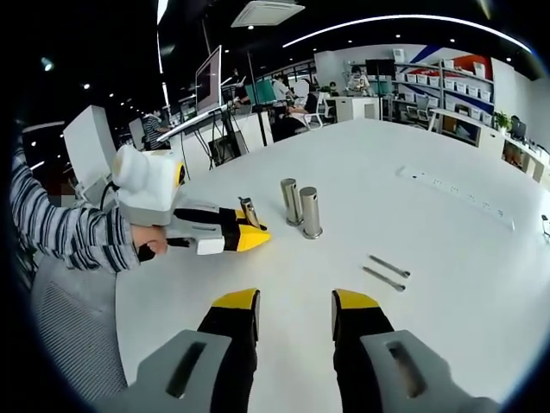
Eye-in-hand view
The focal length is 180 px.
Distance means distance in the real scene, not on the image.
The straight-line distance between the point at <238, 118> and the point at <411, 314> is 220.4 cm.
Between the point at <298, 142> and the point at <167, 297>, the one that lies farther from the camera is the point at <298, 142>.
The depth of the point at <414, 206> exceeds that of the point at <230, 243> by 3.2 cm.
The camera depth at the point at <238, 118> is 192.9 cm.
The point at <230, 243> and the point at <407, 263> sit about 20.2 cm from each other.
From the lens, the point at <407, 263> is about 15.8 cm away.
The camera sees the point at <411, 314> at a depth of 11.2 cm.
In the real scene, the point at <414, 206> and the point at <167, 297> are separated by 38.0 cm, point to point.
